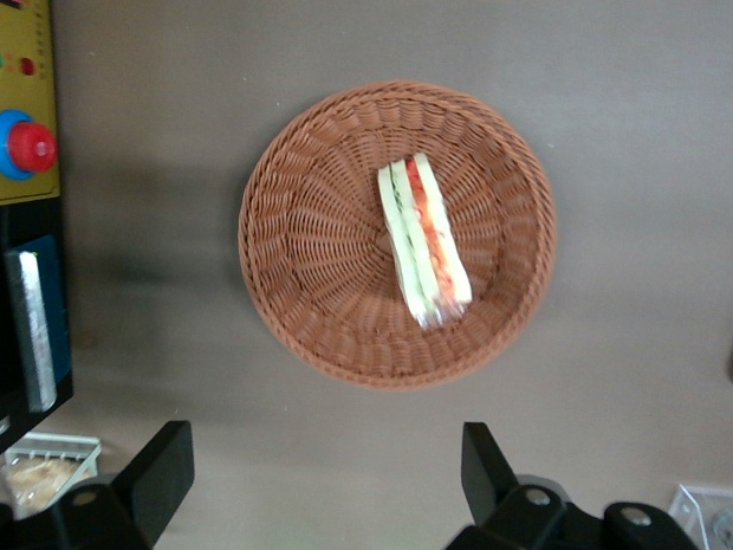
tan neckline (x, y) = No tan neckline visible.
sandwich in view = Yes.
